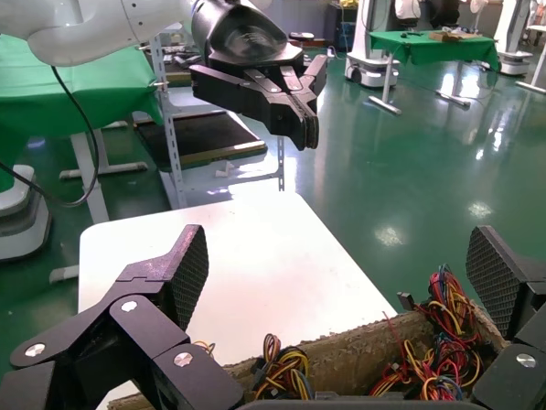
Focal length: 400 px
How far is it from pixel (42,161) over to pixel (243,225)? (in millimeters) about 2579mm
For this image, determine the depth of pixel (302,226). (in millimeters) about 940mm
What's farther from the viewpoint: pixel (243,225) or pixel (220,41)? pixel (243,225)
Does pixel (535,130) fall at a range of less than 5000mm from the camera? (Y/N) Y
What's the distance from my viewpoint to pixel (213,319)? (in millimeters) about 722mm
